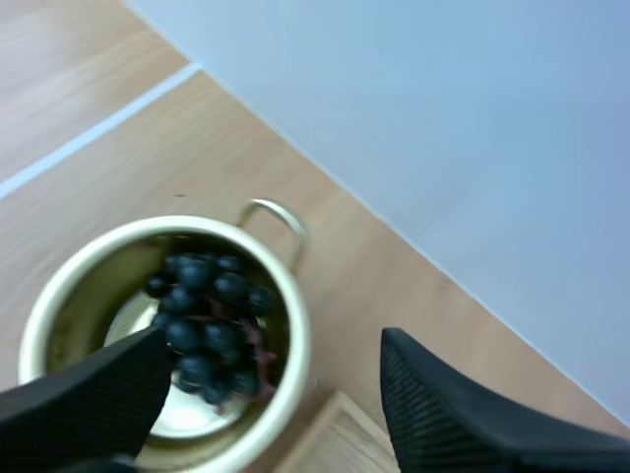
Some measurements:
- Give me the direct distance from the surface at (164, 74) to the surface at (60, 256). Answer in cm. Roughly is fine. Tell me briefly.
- I'd say 21 centimeters.
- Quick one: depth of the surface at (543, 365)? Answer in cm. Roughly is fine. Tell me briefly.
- Looks like 34 centimeters.
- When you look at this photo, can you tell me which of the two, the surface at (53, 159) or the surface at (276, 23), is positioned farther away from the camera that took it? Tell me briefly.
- The more distant is the surface at (53, 159).
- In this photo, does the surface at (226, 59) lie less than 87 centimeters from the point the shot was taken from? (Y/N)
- Y.
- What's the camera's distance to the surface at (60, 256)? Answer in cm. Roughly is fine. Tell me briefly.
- About 31 centimeters from the camera.
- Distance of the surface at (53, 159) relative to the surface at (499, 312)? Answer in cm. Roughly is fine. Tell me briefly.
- The distance is about 42 centimeters.
